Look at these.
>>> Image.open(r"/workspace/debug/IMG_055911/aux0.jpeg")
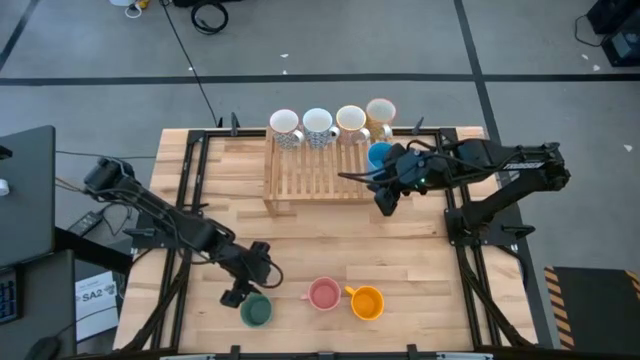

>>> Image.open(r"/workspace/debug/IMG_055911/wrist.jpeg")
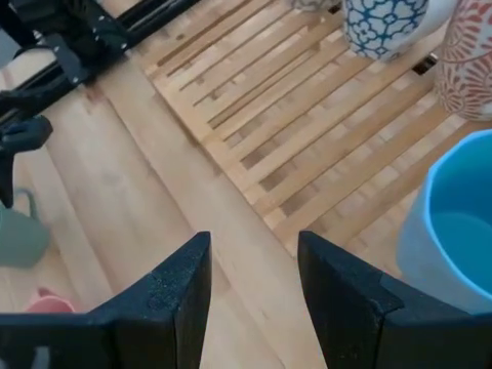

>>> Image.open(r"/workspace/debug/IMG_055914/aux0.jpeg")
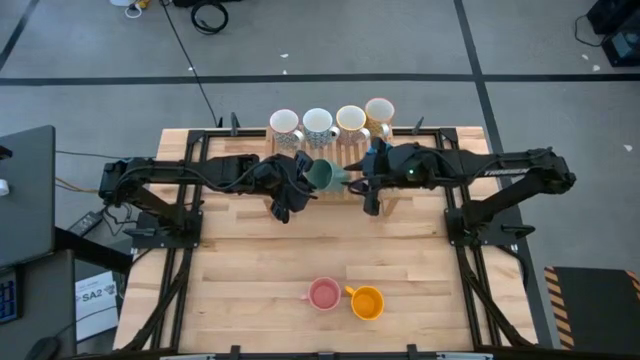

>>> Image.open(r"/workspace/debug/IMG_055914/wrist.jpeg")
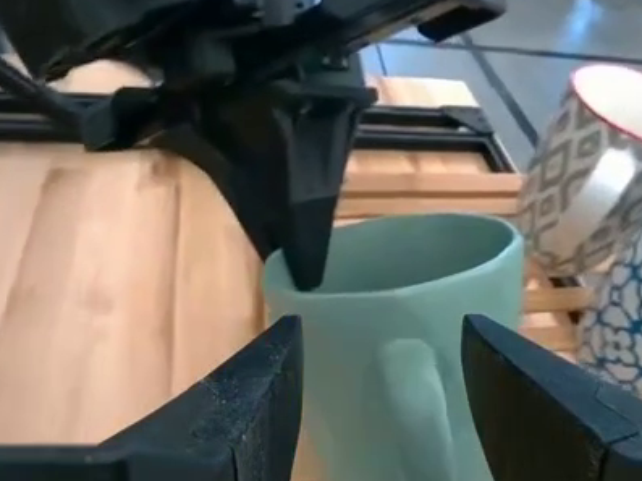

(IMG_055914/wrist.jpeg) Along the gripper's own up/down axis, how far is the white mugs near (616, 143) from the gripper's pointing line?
Up 1.2 centimetres
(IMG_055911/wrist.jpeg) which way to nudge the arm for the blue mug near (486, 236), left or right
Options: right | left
right
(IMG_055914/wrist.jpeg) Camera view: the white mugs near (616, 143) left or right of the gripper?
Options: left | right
right
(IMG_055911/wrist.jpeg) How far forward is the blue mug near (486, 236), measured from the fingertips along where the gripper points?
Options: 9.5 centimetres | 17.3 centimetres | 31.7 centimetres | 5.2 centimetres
9.5 centimetres
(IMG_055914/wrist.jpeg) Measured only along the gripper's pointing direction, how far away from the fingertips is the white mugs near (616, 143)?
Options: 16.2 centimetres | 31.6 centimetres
16.2 centimetres
